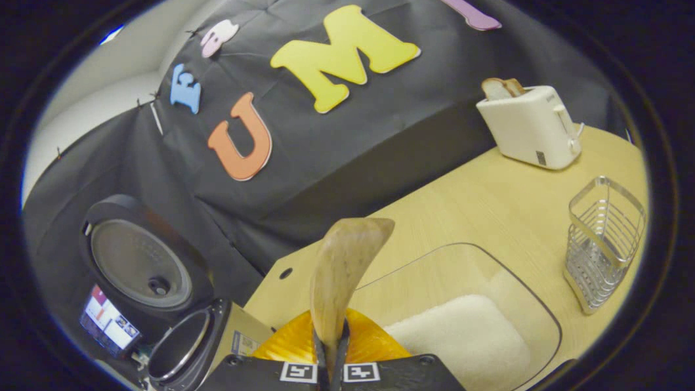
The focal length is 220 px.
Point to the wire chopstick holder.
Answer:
(603, 242)

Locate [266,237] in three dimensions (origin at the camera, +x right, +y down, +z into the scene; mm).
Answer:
(-361, 207, 906)

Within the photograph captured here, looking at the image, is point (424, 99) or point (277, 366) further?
point (424, 99)

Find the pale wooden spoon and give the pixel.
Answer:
(340, 271)

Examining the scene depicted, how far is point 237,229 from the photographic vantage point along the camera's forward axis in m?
0.92

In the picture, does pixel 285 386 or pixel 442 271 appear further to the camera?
pixel 442 271

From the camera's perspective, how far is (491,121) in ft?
1.28

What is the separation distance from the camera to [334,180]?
0.69m

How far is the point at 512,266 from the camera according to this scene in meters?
0.22

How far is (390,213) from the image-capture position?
1.927 ft

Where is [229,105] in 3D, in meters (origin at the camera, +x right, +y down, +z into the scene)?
(-0.423, -0.404, 0.663)

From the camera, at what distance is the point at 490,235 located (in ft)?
0.97

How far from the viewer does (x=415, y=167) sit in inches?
23.83

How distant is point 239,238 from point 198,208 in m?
0.29

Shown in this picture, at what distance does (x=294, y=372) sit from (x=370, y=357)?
1.44 inches

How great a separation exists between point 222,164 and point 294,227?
431mm

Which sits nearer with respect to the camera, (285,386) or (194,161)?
(285,386)

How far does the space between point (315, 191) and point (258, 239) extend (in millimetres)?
432

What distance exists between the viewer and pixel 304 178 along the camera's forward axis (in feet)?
2.32
